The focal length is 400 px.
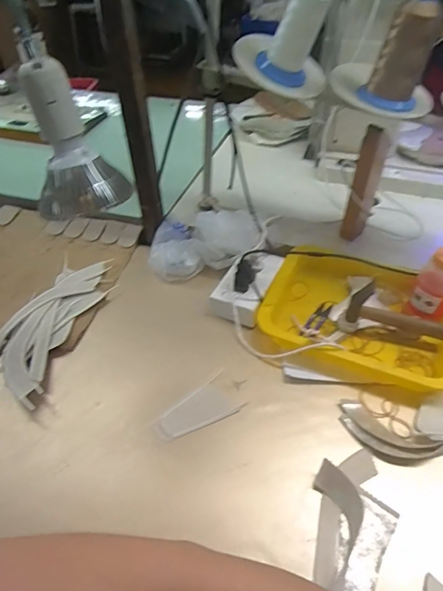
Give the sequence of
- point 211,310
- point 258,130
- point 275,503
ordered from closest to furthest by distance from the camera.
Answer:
point 275,503, point 211,310, point 258,130

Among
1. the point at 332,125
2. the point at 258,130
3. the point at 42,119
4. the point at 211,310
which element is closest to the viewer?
the point at 42,119

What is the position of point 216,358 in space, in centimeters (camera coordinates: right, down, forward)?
(-0.7, 8.5, 54.2)

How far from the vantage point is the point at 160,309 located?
0.600 meters

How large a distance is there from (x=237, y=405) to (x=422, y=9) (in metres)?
0.477

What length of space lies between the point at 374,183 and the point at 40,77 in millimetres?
452

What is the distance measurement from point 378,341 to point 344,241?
0.623 ft

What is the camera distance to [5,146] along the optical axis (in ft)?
3.054

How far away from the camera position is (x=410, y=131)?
897 millimetres

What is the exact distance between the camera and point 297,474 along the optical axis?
17.30 inches

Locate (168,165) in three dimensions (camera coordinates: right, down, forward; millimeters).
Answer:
(-89, -218, 678)

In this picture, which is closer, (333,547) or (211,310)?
(333,547)

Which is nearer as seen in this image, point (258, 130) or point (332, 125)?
point (332, 125)

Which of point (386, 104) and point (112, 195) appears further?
point (386, 104)

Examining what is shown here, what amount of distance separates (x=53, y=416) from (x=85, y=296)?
0.189m

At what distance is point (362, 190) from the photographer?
1.914ft

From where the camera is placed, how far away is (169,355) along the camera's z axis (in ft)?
1.797

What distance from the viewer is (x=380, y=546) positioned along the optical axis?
0.387 meters

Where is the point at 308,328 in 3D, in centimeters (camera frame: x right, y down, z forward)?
(12.0, 4.6, 55.5)

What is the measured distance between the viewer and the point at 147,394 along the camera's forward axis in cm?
50.7

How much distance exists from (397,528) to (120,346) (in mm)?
387

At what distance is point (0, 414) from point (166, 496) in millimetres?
229

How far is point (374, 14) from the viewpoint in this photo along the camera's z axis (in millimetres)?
643
